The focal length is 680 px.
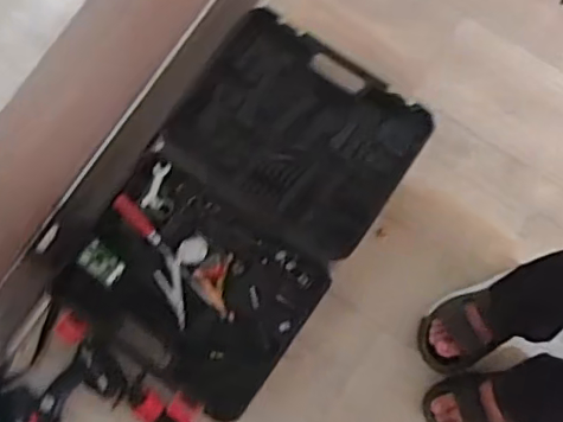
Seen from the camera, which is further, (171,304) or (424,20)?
(424,20)

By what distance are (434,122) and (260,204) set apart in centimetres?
35.8

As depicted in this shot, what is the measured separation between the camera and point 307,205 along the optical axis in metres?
1.226

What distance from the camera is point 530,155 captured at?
1253 mm

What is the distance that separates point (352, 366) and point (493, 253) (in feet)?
1.070

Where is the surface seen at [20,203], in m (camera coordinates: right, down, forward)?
(-0.450, -0.013, 1.169)

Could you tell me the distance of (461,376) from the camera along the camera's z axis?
1152 millimetres

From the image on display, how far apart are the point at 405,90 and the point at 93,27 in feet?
1.920

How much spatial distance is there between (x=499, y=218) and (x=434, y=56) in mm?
333

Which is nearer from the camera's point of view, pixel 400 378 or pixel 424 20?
pixel 400 378

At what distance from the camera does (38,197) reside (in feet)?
3.891

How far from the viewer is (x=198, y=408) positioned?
45.11 inches

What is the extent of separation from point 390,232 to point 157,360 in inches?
18.44

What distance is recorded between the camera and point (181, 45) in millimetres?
1299

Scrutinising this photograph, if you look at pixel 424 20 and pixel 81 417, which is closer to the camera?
pixel 81 417

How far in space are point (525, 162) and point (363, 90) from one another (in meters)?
0.330

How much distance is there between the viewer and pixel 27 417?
1142mm

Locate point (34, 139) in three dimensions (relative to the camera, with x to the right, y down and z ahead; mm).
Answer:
(-434, -126, 1194)

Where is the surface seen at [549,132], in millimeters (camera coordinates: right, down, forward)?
(500, -147, 1259)

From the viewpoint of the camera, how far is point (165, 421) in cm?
113.7

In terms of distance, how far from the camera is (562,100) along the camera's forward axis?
4.202 ft
